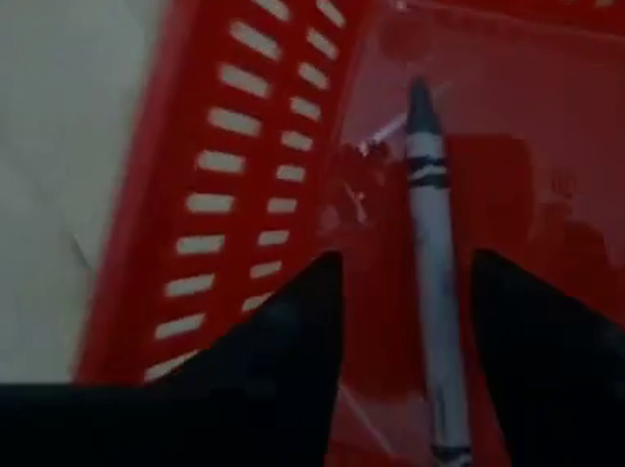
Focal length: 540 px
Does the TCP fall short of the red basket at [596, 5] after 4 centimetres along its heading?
No.
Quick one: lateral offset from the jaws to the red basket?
3.9 centimetres right.
